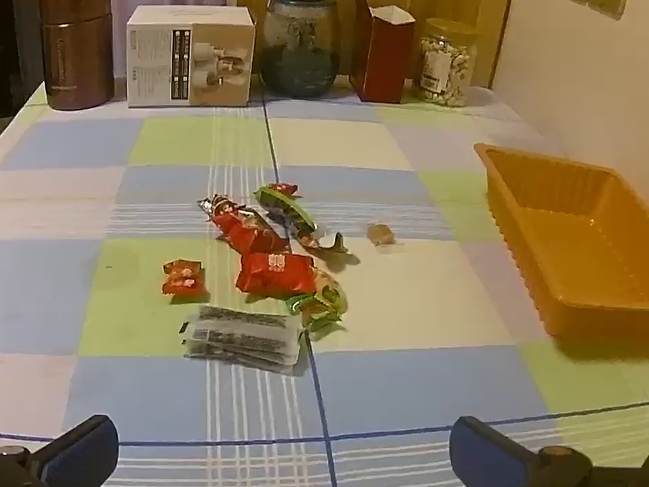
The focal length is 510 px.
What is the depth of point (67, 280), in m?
0.415
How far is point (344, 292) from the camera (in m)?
0.427
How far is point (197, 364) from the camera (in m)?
0.360
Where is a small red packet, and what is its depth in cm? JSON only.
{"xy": [281, 275], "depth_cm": 40.9}
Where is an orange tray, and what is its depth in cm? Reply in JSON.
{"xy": [603, 272], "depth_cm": 47.6}
